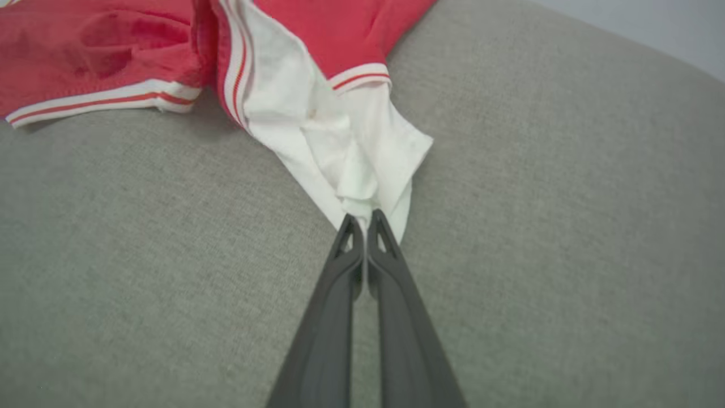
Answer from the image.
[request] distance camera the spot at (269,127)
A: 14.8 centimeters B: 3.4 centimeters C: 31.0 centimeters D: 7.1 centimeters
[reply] A
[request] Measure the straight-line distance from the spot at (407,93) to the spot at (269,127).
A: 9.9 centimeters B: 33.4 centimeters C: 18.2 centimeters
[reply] A
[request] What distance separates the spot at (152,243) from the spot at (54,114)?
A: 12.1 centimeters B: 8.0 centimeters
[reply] A
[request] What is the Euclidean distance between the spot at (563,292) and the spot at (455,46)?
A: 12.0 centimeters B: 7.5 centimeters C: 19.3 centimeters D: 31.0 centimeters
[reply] C
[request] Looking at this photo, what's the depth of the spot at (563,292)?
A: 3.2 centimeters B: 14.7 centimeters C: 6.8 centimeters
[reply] B
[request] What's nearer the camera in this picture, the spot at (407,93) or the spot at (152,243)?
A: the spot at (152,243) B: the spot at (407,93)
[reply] A
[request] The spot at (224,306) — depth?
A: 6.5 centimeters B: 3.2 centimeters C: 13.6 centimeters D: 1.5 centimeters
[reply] C
